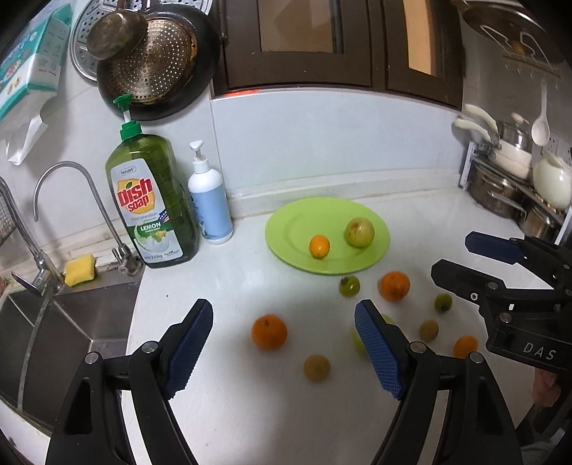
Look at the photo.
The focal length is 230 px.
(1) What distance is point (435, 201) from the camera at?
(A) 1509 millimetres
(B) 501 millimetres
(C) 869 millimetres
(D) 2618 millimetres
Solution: (B)
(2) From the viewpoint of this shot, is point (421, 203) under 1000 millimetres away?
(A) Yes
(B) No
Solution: (A)
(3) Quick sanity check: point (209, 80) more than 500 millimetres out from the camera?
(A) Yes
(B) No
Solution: (B)
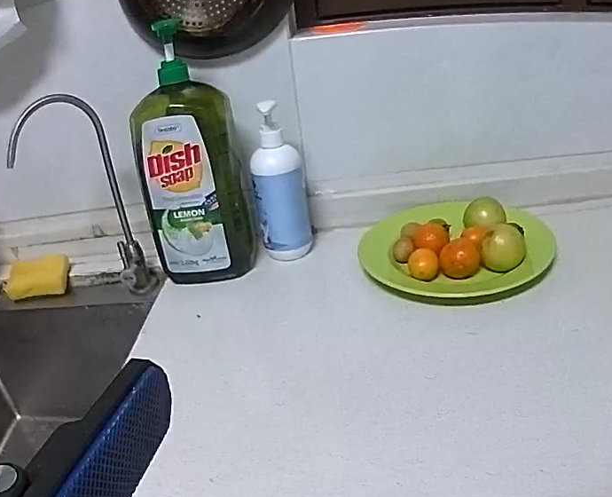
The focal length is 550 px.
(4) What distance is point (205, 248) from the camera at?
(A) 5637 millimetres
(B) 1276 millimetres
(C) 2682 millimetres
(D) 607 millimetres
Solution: (D)
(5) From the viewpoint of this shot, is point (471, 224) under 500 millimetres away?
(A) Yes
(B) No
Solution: (B)
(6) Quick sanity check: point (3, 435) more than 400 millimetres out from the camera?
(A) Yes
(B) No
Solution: (A)
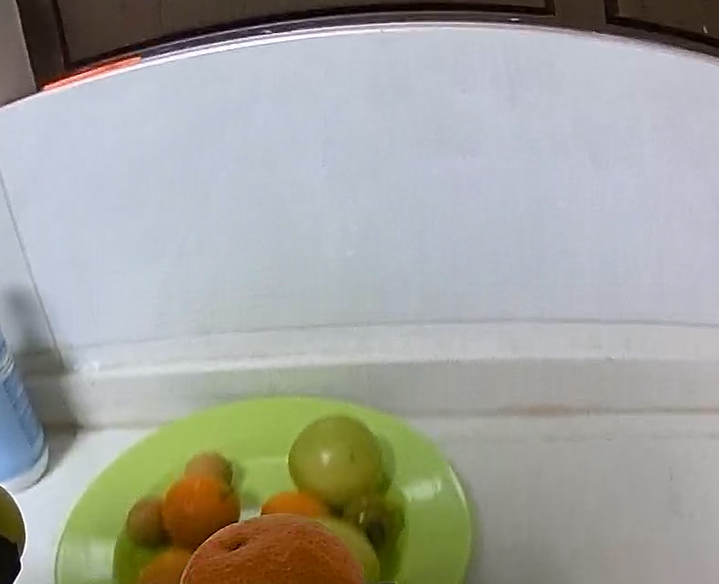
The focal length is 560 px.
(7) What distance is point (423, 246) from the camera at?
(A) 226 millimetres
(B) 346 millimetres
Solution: (B)
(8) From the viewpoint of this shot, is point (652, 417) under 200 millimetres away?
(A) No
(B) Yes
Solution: (A)
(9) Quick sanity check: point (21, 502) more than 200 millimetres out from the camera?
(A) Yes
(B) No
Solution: (A)
